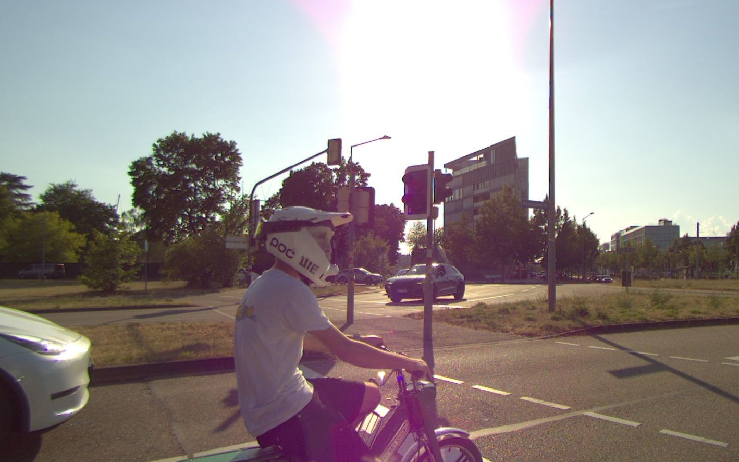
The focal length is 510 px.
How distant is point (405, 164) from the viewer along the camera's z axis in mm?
9854

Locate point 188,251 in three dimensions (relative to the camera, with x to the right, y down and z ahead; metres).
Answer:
(-10.84, 1.20, 31.60)

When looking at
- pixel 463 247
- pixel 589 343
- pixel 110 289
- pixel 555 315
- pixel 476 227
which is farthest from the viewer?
pixel 476 227

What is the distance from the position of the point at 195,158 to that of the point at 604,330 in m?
72.1

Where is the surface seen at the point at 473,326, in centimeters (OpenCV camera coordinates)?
(226, 197, 1085)

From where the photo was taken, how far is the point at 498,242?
71.3m

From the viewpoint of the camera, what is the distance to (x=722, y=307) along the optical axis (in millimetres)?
13194

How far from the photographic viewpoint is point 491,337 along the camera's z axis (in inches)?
377

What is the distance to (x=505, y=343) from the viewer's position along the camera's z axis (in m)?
8.88

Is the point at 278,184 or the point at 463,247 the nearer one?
the point at 463,247

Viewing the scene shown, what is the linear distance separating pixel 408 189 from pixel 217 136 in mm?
69475

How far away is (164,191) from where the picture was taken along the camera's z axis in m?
76.2

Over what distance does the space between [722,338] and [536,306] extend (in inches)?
196

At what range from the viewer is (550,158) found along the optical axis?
14.1 metres

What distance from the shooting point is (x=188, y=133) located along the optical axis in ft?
239

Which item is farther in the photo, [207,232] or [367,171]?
[367,171]

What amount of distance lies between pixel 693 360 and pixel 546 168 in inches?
303

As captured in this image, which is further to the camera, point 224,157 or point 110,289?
point 224,157

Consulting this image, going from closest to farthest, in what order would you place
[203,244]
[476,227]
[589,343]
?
[589,343] < [203,244] < [476,227]

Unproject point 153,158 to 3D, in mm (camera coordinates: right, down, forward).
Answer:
(-28531, -9207, 70617)

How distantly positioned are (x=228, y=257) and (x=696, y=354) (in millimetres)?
28905

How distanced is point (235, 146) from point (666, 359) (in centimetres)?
7175

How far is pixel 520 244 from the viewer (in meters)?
69.0
